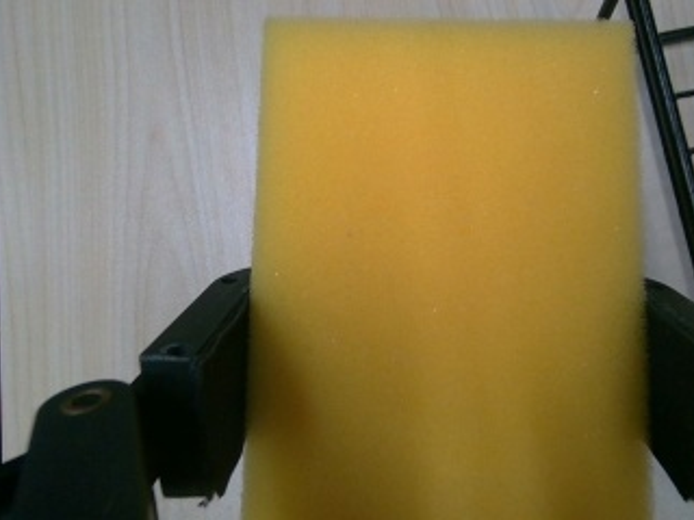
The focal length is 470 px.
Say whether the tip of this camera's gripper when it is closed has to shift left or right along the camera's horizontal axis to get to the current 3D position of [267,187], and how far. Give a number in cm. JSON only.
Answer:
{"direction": "left", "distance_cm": 3.2}

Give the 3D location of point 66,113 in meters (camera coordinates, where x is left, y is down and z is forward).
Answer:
(0.115, -0.061, 0.204)

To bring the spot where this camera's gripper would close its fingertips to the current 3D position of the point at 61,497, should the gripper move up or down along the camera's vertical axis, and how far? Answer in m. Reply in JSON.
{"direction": "down", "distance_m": 0.018}

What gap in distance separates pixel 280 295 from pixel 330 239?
13 mm

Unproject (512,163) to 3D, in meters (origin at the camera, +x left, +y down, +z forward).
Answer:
(-0.025, -0.014, 0.068)

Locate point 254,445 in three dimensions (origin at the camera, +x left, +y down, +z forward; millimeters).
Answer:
(15, 31, 81)

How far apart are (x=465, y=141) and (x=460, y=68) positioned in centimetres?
1.1

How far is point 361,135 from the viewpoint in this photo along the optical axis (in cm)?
7.3

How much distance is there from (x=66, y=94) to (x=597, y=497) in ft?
0.760

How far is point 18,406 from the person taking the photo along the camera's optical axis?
189mm

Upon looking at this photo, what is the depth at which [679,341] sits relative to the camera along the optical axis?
0.070 meters

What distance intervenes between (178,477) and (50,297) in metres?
0.154

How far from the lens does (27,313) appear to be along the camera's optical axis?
194 mm

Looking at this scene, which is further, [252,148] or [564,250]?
[252,148]

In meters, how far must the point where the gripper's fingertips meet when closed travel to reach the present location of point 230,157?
0.110

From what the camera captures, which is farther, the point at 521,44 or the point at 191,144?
the point at 191,144

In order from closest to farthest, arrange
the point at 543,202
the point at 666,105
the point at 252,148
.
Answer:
the point at 543,202 → the point at 666,105 → the point at 252,148

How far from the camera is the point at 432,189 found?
0.070 metres

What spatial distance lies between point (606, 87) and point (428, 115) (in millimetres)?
27

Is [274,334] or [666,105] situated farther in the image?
[666,105]

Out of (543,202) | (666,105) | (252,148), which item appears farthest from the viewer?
(252,148)

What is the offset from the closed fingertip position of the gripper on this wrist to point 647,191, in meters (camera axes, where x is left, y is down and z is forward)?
(-0.087, -0.030, 0.045)

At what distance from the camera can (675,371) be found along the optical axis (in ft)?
0.232

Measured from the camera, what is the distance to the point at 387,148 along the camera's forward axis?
0.072 meters

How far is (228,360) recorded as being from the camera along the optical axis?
0.245 feet

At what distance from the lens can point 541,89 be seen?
68mm
